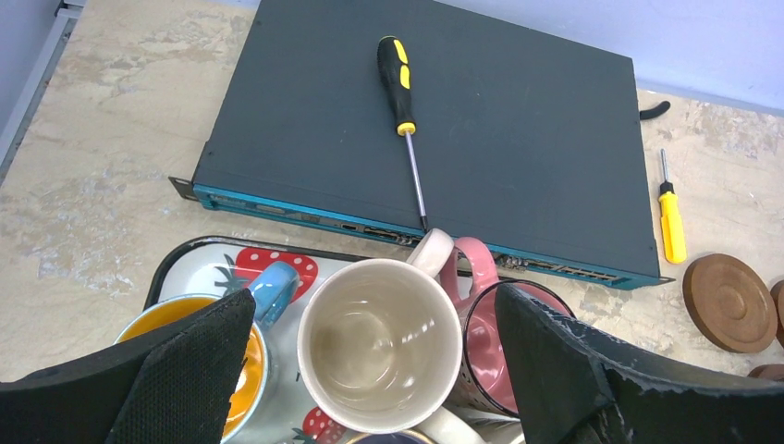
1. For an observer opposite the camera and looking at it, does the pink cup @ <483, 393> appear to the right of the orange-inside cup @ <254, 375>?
no
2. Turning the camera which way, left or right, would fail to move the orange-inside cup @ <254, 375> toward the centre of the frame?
right
